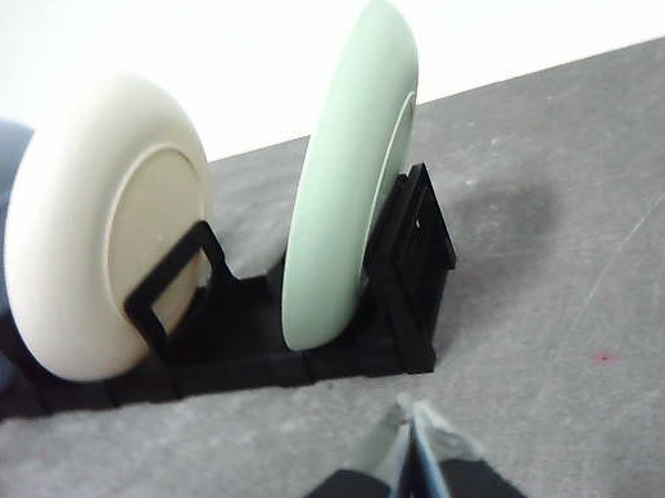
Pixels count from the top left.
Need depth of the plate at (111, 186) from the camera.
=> ~12.5 inches
